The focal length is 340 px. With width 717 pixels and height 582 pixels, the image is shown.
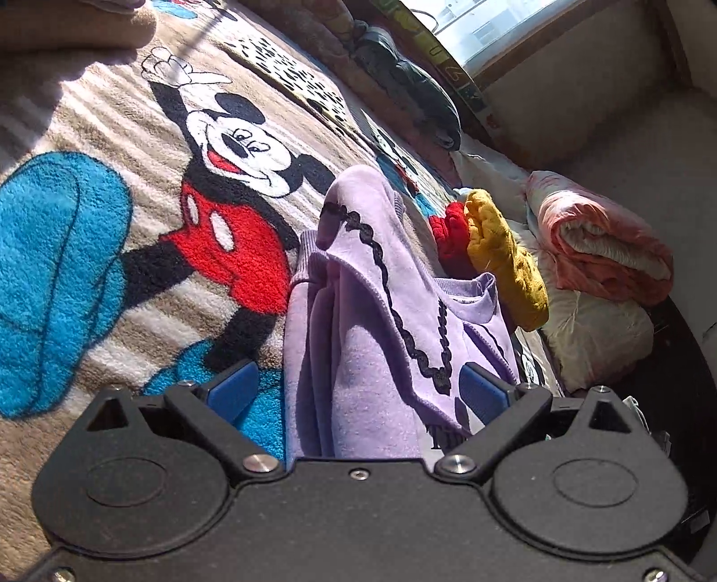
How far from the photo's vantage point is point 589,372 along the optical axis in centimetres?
76.2

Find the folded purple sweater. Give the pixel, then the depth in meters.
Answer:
(372,340), 0.130 meters

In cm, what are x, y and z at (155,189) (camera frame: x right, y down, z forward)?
(-11.1, -5.4, 15.2)

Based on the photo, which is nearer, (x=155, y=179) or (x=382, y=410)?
(x=382, y=410)

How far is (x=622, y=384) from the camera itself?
34.84 inches

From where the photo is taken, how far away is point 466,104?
4.731ft

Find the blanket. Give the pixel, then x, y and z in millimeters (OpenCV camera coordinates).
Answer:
(112, 278), at (-101, -4, 109)

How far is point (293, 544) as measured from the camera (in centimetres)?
4.1

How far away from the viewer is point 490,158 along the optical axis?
1.393 metres

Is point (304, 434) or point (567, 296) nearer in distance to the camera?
point (304, 434)

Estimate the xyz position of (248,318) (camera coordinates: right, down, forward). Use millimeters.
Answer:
(-54, 15, 157)

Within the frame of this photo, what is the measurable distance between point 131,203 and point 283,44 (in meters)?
0.816

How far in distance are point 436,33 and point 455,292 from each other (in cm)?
158.7

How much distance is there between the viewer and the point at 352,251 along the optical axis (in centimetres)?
14.8

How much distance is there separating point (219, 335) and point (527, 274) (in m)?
0.465

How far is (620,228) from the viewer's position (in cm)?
82.0

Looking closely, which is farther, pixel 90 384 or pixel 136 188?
pixel 136 188

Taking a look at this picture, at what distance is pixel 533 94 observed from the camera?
1.419 meters

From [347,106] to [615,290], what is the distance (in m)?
0.964
